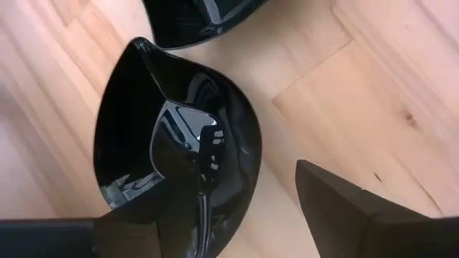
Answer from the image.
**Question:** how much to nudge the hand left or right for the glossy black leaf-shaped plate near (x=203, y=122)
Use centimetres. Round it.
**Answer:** left 2

